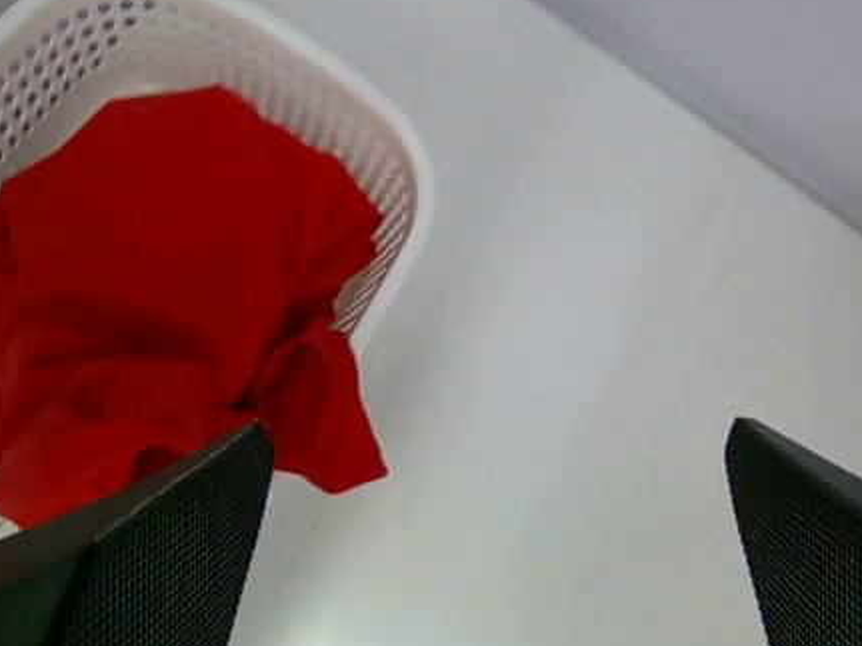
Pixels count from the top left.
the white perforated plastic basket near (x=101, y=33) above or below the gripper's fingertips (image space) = above
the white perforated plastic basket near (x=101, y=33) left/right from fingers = 22.4 centimeters to the left
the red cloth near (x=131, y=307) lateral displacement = 18.3 centimeters to the left
